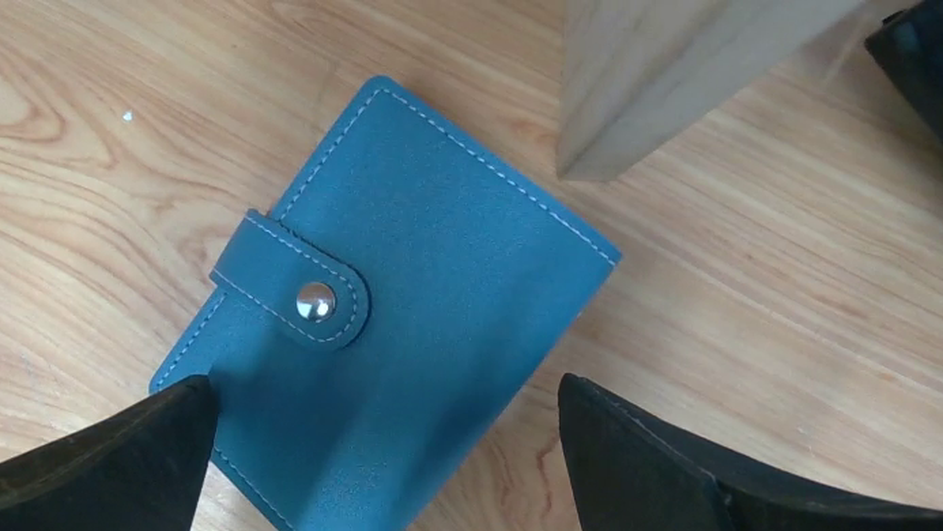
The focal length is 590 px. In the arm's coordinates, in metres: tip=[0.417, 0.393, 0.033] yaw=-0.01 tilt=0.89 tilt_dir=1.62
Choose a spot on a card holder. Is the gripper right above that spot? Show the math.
Card holder: at (418, 271)
Where the gripper would land: (362, 394)
Gap right in the image: about 0.016 m
Gap up in the image: about 0.030 m
Image right, in the arm's axes = (cos(yaw), sin(yaw)) = (cos(-0.01), sin(-0.01)) = (1.000, -0.010)
Image up, in the arm's axes = (-sin(yaw), cos(yaw)) = (0.010, 1.000)
Move = gap right * image right + gap up * image up = 0.016 * (1.000, -0.010) + 0.030 * (0.010, 1.000) = (0.016, 0.030) m
Goal = tip + move = (0.417, 0.393) + (0.016, 0.030) = (0.433, 0.423) m
Length of the move = sqrt(0.016^2 + 0.030^2) = 0.034 m
Lined up (within 0.02 m)? 0.034 >= 0.02, so no
